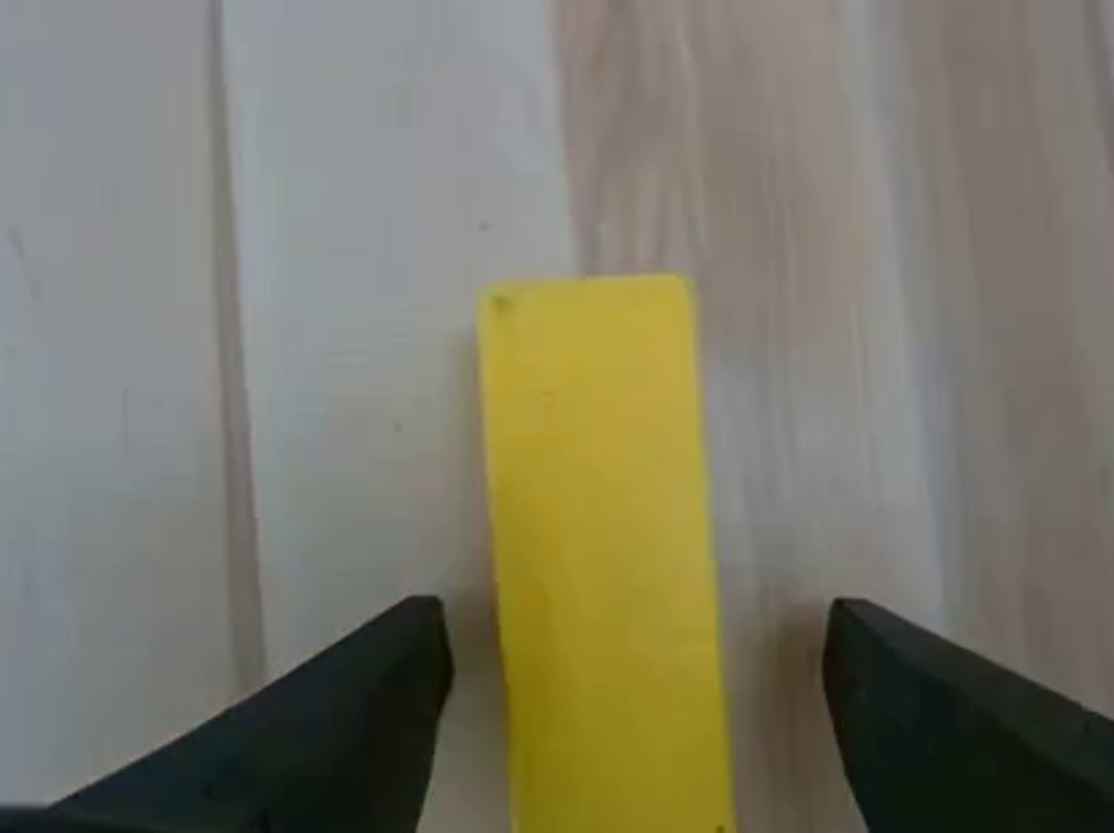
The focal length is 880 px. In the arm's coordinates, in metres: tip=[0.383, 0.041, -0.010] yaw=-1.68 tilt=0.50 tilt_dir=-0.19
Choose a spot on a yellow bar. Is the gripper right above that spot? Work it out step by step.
Yellow bar: pixel (597, 543)
Where the gripper would land: (636, 638)
Error right in the image ≈ -0.006 m
Error up in the image ≈ 0.010 m
Image right, in the arm's axes = (cos(yaw), sin(yaw)) = (cos(-1.68), sin(-1.68)) = (-0.109, -0.994)
Image up, in the arm's axes = (-sin(yaw), cos(yaw)) = (0.994, -0.109)
Move = error right · image right + error up · image up = -0.006 · (-0.109, -0.994) + 0.010 · (0.994, -0.109) = (0.011, 0.005) m
Target = tip + move = (0.383, 0.041) + (0.011, 0.005) = (0.394, 0.046) m
Length of the move = √(0.011² + 0.005²) = 0.012 m
Lined up (within 0.02 m)? 0.012 < 0.02, so yes
